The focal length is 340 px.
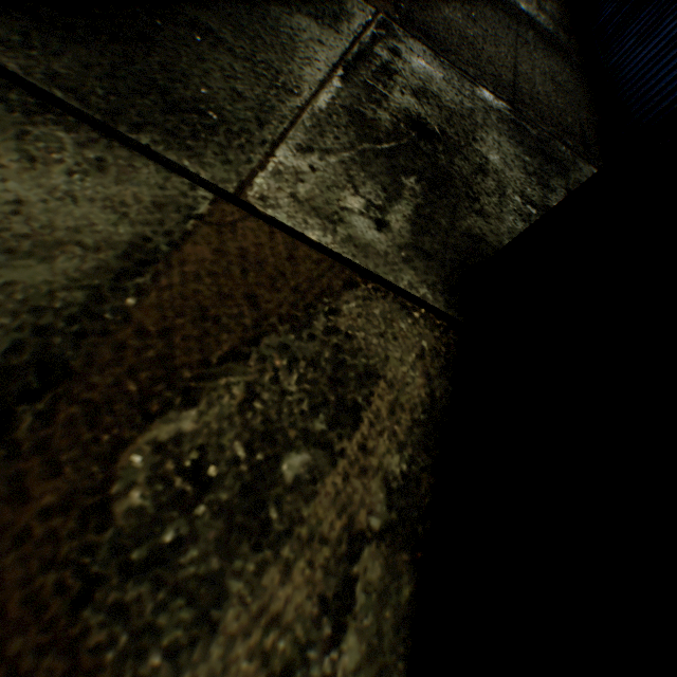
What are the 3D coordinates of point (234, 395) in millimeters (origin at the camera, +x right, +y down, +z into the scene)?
(-514, 279, 1671)

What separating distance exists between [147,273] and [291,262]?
2.64 ft

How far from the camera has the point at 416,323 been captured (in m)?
2.34

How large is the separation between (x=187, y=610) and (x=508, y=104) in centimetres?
628

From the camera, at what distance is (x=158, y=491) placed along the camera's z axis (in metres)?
1.39

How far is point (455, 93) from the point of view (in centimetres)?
420

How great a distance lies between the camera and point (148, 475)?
1403mm

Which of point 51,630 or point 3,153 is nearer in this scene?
point 51,630

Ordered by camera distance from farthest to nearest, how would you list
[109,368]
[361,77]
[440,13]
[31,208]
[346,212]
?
[440,13], [361,77], [346,212], [31,208], [109,368]

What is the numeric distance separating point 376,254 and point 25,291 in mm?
1967

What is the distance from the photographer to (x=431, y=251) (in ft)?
8.96

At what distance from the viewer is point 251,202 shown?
7.29 feet

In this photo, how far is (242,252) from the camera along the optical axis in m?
2.04

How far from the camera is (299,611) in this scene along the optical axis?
4.62 feet

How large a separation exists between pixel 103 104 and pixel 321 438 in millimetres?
2416

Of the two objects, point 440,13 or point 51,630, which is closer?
point 51,630

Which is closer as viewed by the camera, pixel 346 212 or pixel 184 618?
pixel 184 618

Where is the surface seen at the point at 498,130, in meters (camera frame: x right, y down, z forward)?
(2.01, -2.60, 4.24)

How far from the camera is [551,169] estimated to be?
172 inches

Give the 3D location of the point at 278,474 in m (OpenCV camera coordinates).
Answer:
(-0.28, 0.64, 1.60)

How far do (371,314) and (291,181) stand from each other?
3.78 ft

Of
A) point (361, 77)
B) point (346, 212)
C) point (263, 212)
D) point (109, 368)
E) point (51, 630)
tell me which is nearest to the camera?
point (51, 630)

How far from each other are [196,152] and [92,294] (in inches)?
47.2
